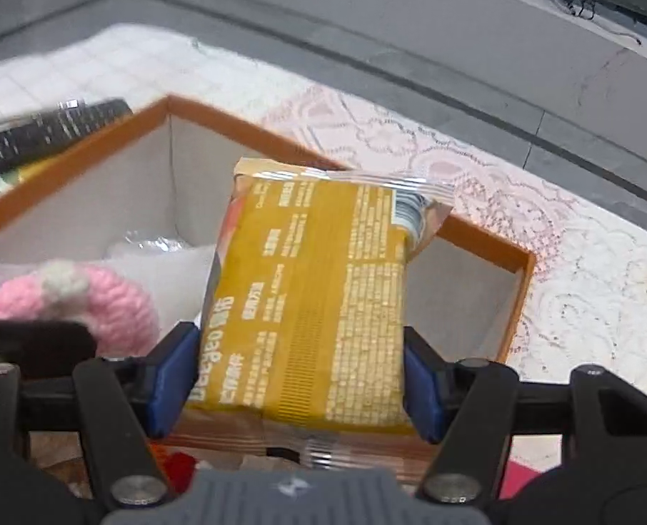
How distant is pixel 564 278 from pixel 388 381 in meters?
0.330

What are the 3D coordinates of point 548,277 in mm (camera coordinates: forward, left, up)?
(389, -174, -14)

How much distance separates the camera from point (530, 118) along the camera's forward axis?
56.68 inches

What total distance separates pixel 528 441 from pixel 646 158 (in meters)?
1.460

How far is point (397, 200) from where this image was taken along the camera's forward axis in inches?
5.99

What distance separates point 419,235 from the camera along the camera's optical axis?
151mm

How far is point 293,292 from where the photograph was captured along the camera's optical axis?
129mm

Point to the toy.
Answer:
[92,292]

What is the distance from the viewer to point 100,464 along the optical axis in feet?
0.211

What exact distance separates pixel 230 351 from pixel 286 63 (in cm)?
143.6

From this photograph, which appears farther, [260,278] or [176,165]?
[176,165]

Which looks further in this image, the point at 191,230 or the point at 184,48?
the point at 184,48

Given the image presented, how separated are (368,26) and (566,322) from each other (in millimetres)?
1473

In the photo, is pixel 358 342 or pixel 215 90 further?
pixel 215 90

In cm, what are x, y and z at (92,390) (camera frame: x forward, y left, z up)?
(8.3, 3.9, -2.3)

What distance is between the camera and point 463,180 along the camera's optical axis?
0.462 m

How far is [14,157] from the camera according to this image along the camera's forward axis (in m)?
0.363

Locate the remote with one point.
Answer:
[13,149]

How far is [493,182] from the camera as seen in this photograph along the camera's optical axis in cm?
46.6

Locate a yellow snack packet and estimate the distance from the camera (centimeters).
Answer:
[313, 292], 12.9 centimeters
